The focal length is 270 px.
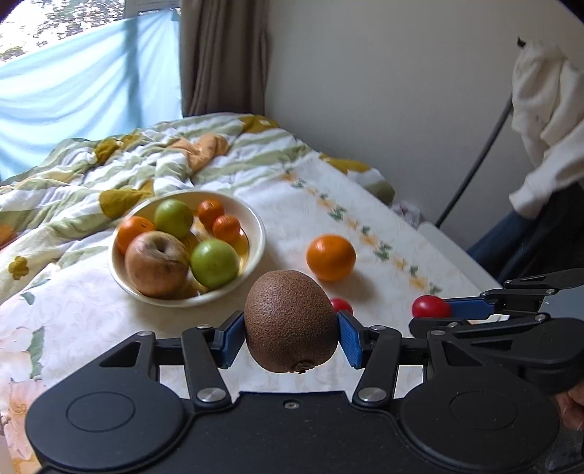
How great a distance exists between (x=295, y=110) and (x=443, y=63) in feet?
2.474

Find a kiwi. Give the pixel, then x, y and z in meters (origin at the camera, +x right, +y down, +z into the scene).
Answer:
(290, 321), at (-0.001, 0.031, 0.124)

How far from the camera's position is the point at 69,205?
58.3 cm

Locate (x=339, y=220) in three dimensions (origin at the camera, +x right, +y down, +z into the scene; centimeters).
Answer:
(7.2, -5.3, 41.4)

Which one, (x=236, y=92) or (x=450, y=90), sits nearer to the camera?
(x=450, y=90)

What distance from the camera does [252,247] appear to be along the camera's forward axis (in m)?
0.331

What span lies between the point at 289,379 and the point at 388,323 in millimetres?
133

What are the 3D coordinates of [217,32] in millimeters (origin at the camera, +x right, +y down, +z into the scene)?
(-360, -1074, 949)

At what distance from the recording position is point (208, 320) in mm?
271

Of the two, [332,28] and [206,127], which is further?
[206,127]

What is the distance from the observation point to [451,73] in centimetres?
56.3

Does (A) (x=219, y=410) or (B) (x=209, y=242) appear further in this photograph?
(B) (x=209, y=242)

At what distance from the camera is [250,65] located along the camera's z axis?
1176 millimetres

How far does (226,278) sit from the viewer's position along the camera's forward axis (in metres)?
0.268

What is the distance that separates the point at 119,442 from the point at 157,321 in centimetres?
25.0

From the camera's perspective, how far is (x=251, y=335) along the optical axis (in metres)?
0.128

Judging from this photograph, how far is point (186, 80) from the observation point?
3.620ft

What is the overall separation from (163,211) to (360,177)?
0.533 m
